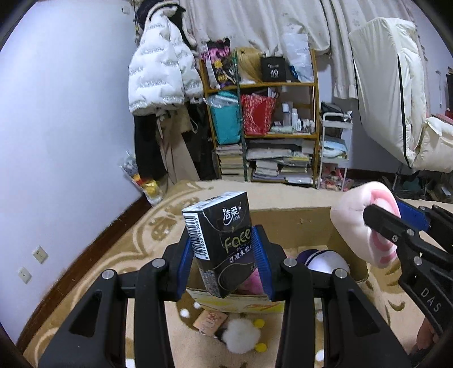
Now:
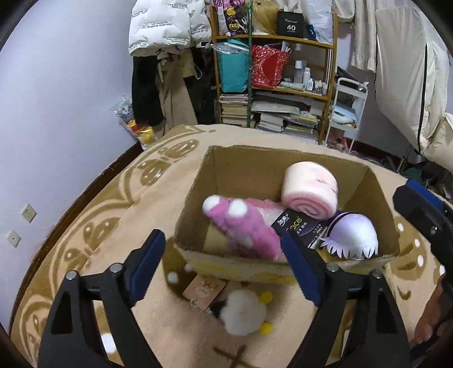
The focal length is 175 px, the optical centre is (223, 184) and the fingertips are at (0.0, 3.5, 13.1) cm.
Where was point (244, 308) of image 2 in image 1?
[241, 331]
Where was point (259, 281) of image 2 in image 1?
[252, 311]
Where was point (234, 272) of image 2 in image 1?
[231, 305]
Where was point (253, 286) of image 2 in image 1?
[249, 316]
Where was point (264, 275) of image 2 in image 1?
[256, 306]
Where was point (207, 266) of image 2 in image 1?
[210, 302]
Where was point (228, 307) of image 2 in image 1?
[228, 331]
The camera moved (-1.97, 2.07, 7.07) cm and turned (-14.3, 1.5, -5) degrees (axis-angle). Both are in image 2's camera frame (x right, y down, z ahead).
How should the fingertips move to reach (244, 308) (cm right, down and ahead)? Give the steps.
Match in image 1: (241, 331)
Lens distortion: too large to triangulate
Depth ~ 15.3 cm
Right of the camera ~ 2.3 cm
Down from the camera ~ 13.3 cm
From the fingertips = (right, down, depth) - fingertips = (2.3, 13.3, 15.3) - (0.0, 3.5, 13.1) = (2.3, 9.8, 2.2) cm
Between the fingers? no
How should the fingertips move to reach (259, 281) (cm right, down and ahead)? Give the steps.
Match in image 1: (252, 311)
Lens distortion: too large to triangulate
Depth ~ 19.1 cm
Right of the camera ~ 4.4 cm
Down from the camera ~ 12.0 cm
From the fingertips = (right, down, depth) - fingertips = (4.4, 12.0, 19.1) - (0.0, 3.5, 13.1) = (4.4, 8.5, 6.0) cm
Between the fingers? no
